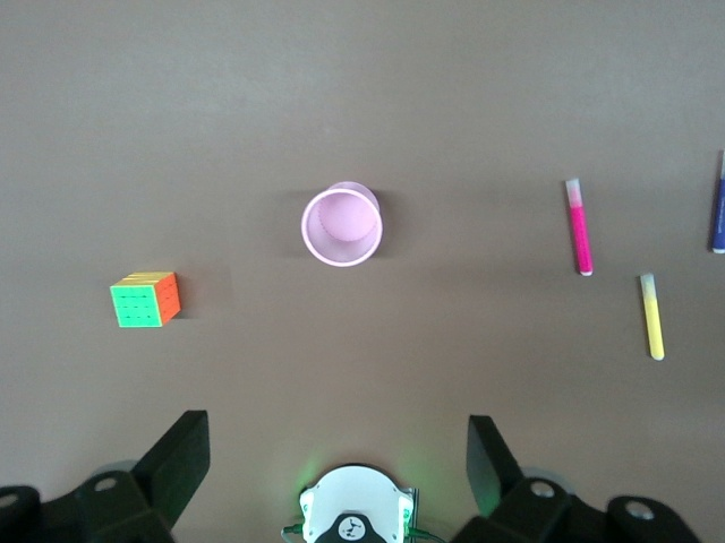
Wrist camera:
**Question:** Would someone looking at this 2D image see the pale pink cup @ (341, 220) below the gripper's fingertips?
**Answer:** no

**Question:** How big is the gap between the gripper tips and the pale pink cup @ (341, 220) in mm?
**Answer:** 439

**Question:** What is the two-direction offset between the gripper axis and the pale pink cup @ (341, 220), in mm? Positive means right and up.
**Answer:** -22, 100

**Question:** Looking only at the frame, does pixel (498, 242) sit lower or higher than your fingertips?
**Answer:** higher

